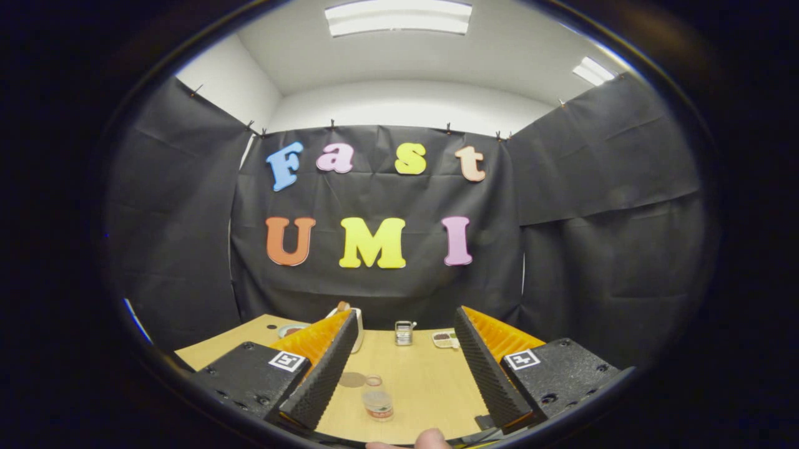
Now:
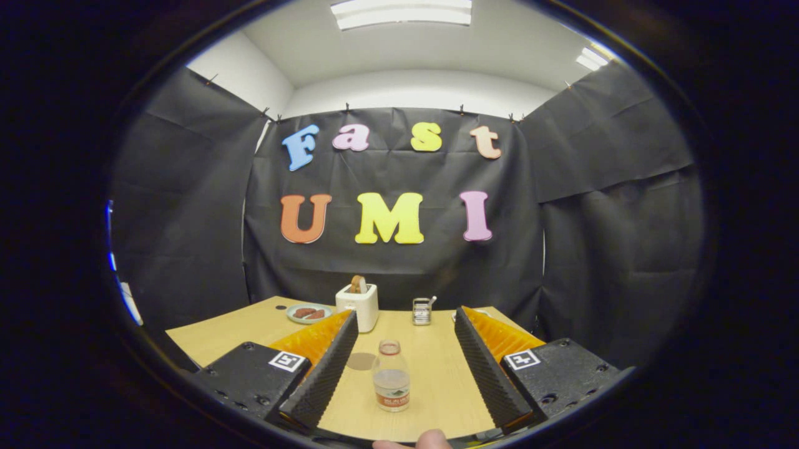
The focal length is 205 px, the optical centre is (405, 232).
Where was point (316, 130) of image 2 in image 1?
[300, 148]
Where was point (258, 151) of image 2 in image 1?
[242, 168]
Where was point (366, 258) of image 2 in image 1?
[350, 281]
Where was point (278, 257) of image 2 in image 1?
[265, 277]
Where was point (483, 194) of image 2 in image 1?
[465, 220]
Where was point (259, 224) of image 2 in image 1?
[246, 245]
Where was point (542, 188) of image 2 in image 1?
[525, 211]
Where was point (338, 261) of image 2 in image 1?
[323, 284]
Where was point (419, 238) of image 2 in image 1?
[401, 263]
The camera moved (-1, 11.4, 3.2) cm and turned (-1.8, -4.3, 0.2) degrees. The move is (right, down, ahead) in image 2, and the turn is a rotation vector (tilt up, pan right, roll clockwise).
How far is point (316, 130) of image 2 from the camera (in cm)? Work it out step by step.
In image 1: (300, 148)
Lens distortion: too large to triangulate
Depth ≈ 117.2 cm
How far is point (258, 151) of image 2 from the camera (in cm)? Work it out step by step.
In image 1: (242, 168)
Lens distortion: too large to triangulate
Depth ≈ 112.0 cm
